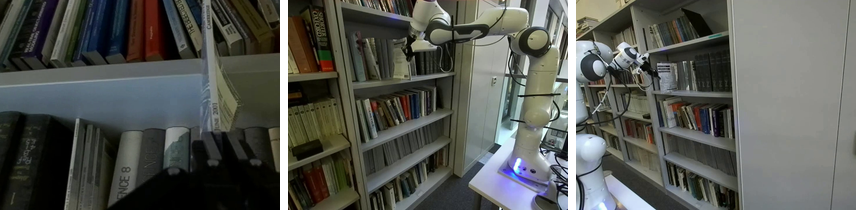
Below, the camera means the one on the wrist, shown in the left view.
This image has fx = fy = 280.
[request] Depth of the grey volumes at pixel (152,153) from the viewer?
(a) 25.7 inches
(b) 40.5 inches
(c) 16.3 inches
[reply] (c)
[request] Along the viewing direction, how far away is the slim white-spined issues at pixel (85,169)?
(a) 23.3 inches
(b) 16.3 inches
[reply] (b)
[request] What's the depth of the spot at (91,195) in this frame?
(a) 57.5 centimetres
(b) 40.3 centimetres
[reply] (b)
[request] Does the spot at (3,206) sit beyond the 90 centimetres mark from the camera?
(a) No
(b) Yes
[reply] (a)
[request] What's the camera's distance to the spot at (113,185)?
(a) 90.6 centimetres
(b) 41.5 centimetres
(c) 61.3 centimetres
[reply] (b)
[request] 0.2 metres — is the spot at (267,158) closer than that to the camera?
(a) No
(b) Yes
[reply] (a)
